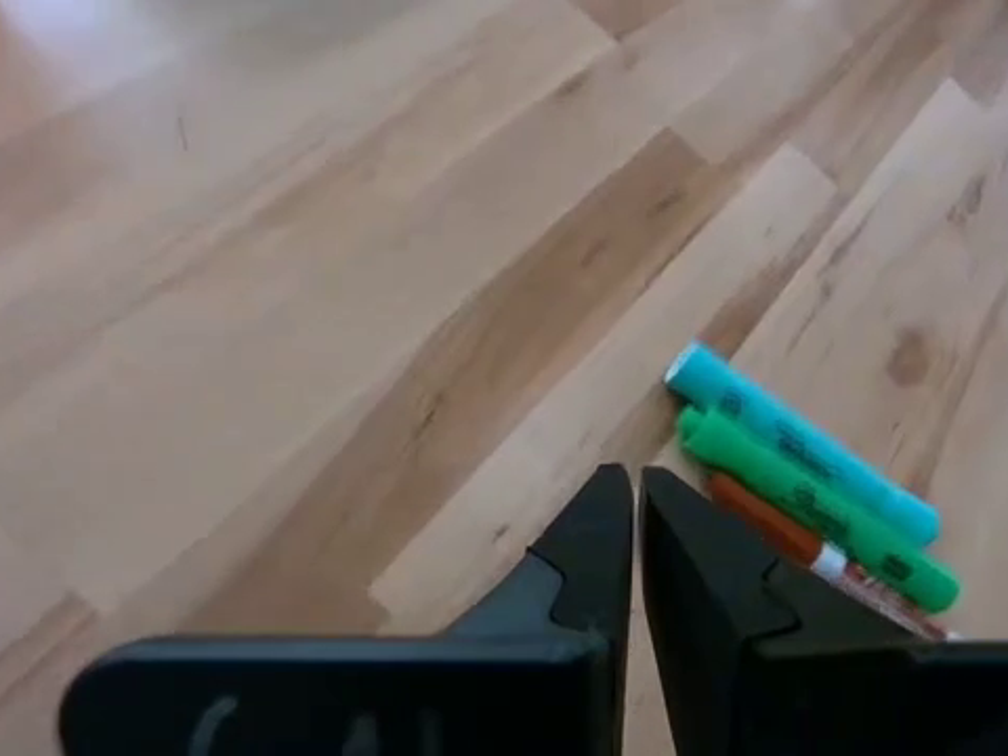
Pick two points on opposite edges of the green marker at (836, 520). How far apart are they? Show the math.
Physical span: about 12.2 cm
Edges: (681, 418), (955, 598)
Apparent span = sqrt((955 - 681)^2 + (598 - 418)^2) = 328 px
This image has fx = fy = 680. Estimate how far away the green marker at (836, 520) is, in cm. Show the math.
Depth = focal length * physical span / apparent span = 680 * 12.2 / 328 = 25.3 cm
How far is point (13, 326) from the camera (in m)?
0.192
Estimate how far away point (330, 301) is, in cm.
22.7
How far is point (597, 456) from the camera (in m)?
0.239
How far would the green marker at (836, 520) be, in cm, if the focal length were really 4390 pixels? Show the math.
Depth = focal length * physical span / apparent span = 4390 * 12.2 / 328 = 163.3 cm
